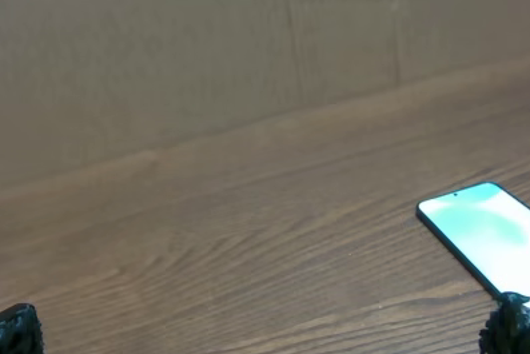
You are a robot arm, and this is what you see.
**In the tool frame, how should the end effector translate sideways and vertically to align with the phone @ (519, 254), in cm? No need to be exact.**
right by 19 / down by 11

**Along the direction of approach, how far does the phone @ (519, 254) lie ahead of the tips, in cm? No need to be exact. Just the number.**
18

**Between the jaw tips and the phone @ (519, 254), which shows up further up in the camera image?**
the phone @ (519, 254)

